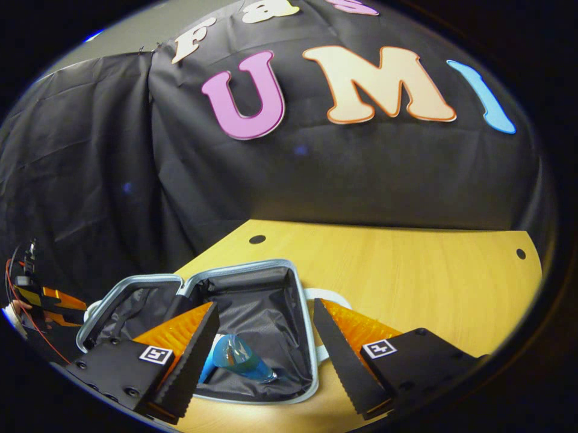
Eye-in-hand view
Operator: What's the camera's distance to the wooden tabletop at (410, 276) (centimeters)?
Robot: 35.5 centimeters
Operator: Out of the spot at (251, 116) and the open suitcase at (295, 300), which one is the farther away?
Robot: The spot at (251, 116)
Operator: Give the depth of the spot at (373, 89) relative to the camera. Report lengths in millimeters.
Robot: 372 millimeters
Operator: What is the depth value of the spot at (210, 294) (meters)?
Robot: 0.370 meters
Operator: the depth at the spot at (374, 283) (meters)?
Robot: 0.370 meters
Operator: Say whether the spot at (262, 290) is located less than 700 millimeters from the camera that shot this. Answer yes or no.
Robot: Yes
